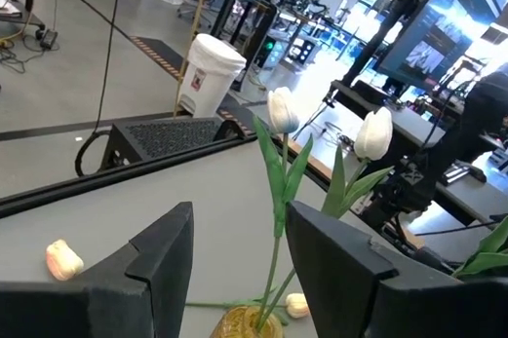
the gold vase at pixel <246, 322> from gripper fingertips (inches):
10
